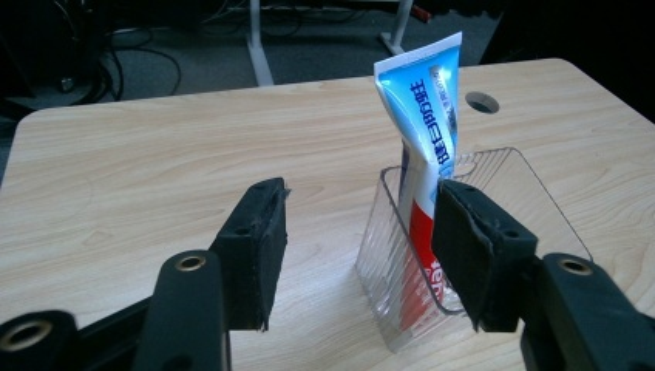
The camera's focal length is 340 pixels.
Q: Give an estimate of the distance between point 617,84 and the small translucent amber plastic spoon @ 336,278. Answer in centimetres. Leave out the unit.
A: No small translucent amber plastic spoon in view.
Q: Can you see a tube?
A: Yes.
